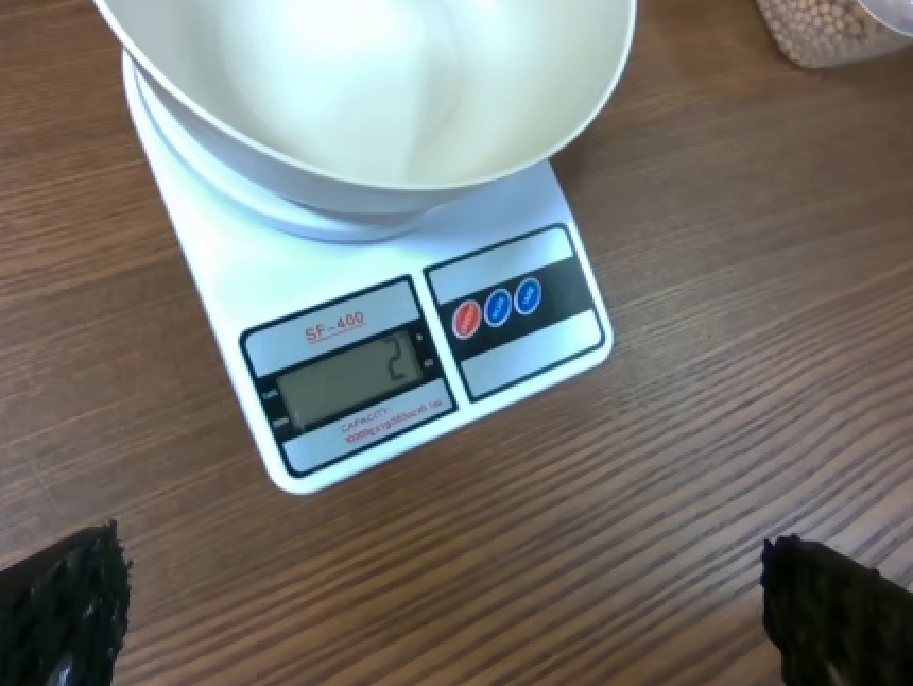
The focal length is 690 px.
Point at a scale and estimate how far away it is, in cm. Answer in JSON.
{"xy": [402, 321], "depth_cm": 26.2}
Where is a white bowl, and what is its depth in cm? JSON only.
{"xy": [383, 71], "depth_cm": 26.1}
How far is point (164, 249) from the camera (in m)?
0.26
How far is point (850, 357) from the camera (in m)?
0.36
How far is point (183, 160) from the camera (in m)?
0.23
